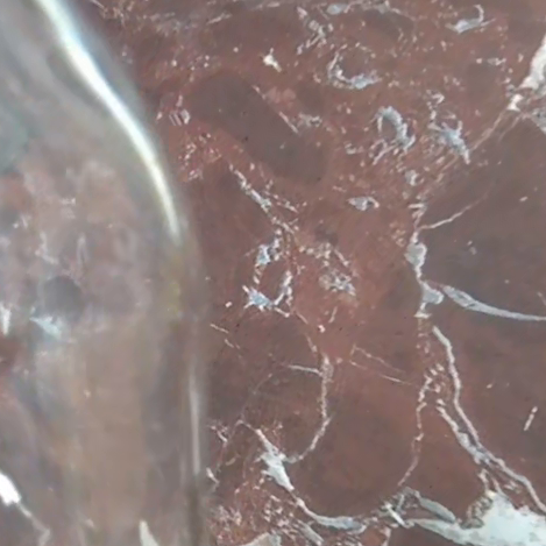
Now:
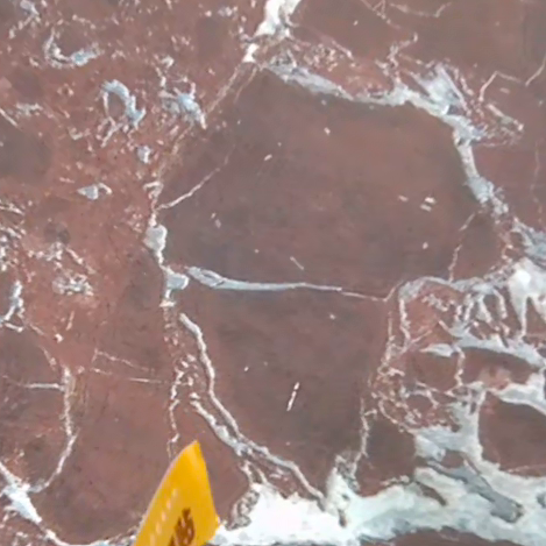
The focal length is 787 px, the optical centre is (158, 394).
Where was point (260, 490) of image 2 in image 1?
[493, 498]
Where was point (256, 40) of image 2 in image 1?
[521, 91]
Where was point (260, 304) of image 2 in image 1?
[506, 330]
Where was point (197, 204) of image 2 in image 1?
[456, 230]
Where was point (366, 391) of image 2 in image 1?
out of view
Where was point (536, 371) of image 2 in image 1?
out of view
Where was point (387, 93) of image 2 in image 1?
out of view
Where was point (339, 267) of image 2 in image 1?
out of view
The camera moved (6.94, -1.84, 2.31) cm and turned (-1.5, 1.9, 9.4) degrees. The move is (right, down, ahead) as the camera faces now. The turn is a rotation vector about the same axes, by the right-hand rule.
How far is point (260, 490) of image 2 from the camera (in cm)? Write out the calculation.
Same point in image 1: (493, 498)
Lens distortion: small, but non-square pixels can throw off triangulation
Estimated depth ~ 22.2 cm
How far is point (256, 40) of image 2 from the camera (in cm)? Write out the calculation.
Same point in image 1: (521, 91)
Lens distortion: small, but non-square pixels can throw off triangulation
Estimated depth ~ 25.9 cm
